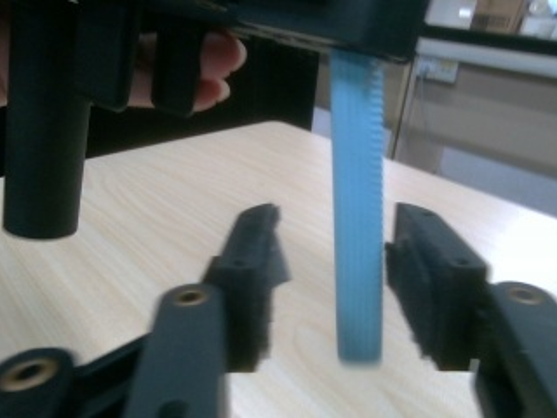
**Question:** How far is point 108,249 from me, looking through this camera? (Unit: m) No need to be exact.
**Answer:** Approximately 0.32 metres

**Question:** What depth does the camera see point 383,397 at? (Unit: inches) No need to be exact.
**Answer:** Approximately 8 inches

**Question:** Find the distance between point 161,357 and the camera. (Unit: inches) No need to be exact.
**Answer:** Approximately 2 inches

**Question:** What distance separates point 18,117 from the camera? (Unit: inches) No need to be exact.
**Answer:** Approximately 6 inches

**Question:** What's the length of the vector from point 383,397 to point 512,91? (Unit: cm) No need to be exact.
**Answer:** Approximately 144 centimetres

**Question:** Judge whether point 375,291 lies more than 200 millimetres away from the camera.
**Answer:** No

